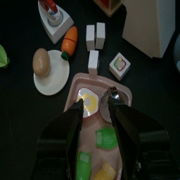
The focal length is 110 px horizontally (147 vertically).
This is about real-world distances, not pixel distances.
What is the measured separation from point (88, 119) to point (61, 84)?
8.9cm

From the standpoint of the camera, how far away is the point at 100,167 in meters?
0.227

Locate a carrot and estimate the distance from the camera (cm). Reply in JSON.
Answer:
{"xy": [69, 41], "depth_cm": 26.0}

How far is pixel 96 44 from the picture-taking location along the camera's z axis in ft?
0.867

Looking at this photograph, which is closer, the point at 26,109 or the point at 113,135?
the point at 113,135

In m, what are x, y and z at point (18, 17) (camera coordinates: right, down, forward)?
(-0.228, -0.179, 0.346)

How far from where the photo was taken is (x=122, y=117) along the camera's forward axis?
10.1 cm

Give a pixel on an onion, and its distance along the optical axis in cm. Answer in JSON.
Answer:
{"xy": [42, 62], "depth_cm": 24.4}

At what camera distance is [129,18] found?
0.231 m

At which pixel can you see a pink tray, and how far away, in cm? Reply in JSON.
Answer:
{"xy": [76, 95], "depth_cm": 26.2}

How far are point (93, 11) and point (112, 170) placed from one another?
307mm

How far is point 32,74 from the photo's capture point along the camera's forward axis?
0.945 ft

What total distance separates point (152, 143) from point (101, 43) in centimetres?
22.1

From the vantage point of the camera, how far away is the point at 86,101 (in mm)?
235

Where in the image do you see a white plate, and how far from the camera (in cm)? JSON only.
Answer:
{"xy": [52, 84], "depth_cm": 26.9}

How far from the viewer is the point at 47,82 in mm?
271

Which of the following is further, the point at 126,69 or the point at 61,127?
the point at 126,69

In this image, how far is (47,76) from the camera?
272mm

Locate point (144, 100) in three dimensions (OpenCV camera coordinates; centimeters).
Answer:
(12.1, 1.2, 24.4)

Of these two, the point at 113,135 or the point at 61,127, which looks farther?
the point at 113,135

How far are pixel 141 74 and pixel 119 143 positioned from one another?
0.184m
